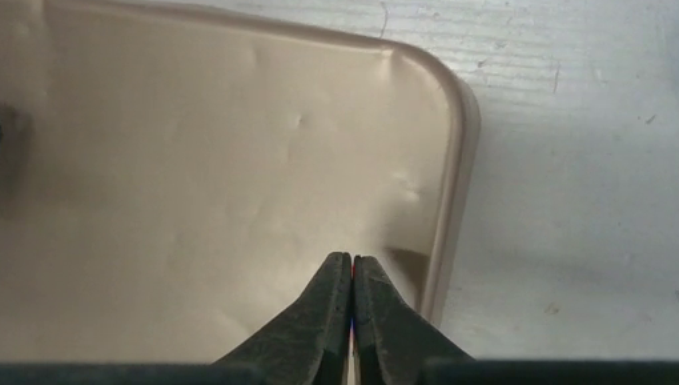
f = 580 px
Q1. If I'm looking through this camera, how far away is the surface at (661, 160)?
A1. 20.1 cm

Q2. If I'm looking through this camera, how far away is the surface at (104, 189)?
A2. 19.6 cm

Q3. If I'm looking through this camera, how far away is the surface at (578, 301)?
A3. 21.4 cm

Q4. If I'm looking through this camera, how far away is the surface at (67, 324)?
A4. 21.0 cm

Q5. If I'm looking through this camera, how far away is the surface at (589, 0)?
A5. 20.2 cm

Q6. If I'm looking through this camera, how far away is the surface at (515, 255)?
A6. 21.9 cm

